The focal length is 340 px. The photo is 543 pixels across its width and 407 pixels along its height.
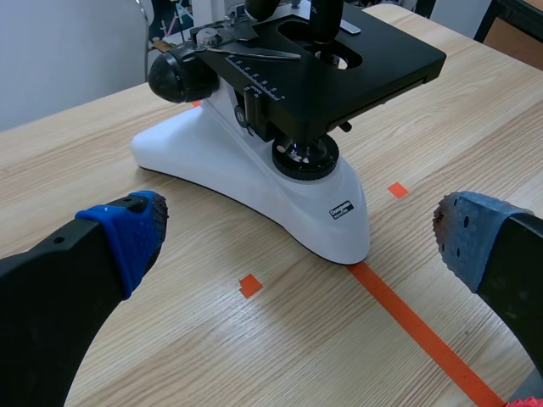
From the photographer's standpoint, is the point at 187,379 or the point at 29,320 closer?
the point at 29,320

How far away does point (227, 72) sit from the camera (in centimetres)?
23.8

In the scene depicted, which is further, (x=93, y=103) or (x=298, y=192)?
(x=93, y=103)

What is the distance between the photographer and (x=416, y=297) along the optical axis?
1.046 ft

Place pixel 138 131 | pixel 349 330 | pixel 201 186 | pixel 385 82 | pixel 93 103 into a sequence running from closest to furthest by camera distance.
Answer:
pixel 385 82, pixel 349 330, pixel 201 186, pixel 138 131, pixel 93 103

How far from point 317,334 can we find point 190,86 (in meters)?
0.249

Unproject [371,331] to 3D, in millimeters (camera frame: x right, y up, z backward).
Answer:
(87, -109, -299)

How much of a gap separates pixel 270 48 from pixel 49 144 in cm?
36.1

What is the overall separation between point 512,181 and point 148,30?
1.181 metres

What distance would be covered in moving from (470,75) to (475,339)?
1.543ft

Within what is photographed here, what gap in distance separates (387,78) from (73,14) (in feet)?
4.267

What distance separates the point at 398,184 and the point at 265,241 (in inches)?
7.18

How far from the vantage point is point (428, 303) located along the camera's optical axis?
316 mm

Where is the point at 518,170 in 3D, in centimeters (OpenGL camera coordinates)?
(31.7, 5.1, -42.9)

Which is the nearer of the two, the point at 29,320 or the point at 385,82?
the point at 29,320

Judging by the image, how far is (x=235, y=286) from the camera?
0.323m

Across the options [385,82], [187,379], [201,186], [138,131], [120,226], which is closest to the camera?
[120,226]

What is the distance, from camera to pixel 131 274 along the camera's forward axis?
96 millimetres

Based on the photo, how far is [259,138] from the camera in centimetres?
33.5

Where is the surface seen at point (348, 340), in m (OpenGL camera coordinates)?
(0.065, -0.116, -0.293)

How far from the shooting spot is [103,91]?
1325 mm

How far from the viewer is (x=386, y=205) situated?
38.8cm

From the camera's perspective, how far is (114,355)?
0.282 meters
